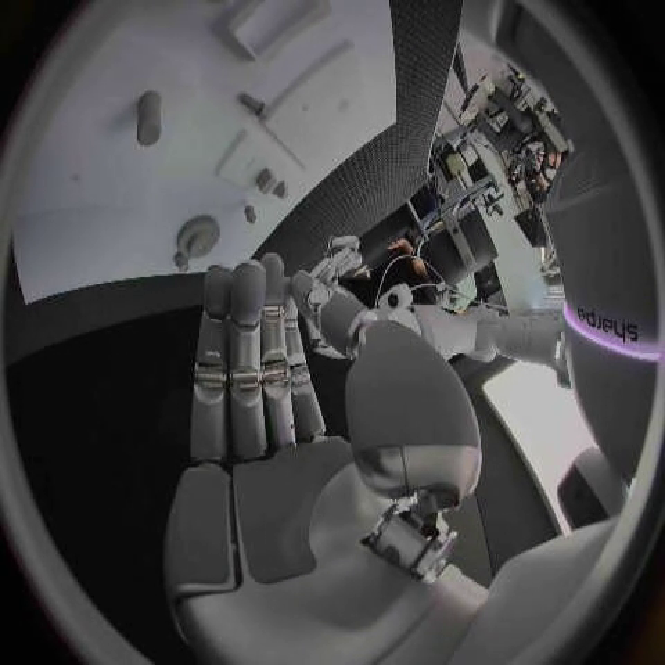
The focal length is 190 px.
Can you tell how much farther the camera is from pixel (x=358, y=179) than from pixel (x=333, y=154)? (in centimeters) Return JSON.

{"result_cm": 10.4}

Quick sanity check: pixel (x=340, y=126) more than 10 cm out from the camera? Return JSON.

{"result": true}

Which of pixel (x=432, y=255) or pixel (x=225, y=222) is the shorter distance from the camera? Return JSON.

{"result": "pixel (x=225, y=222)"}

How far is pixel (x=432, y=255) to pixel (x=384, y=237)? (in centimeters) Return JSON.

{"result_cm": 39.4}

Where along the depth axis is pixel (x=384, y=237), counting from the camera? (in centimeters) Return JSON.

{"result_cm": 136.4}

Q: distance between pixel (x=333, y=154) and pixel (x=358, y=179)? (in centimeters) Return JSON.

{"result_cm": 12.4}

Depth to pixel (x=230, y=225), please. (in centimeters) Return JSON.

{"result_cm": 24.5}

